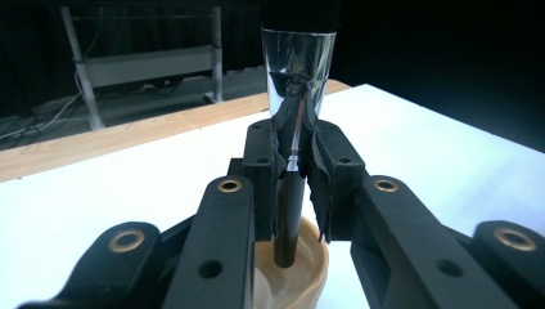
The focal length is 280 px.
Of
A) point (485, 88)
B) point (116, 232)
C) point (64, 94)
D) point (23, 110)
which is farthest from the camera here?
point (64, 94)

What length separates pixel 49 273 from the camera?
0.20 m

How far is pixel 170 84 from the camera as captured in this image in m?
2.06

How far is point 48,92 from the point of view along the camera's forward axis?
5.458 feet

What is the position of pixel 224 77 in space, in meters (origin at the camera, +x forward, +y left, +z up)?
(2.383, 0.412, 0.656)

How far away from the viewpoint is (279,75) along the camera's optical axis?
0.281 ft

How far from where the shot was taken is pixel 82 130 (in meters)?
1.53

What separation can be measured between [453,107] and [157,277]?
1.08 meters

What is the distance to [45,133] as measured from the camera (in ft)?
4.92

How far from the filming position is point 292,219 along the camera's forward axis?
115 millimetres

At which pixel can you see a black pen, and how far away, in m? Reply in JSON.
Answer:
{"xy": [287, 213], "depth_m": 0.110}

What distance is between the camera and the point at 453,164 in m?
0.38

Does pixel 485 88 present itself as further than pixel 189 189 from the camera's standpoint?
Yes

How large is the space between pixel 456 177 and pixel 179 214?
33.8cm

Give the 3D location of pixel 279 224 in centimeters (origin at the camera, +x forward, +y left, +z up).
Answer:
(11.8, -0.3, -3.0)

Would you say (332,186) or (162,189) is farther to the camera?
(162,189)

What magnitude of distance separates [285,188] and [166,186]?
0.22 metres
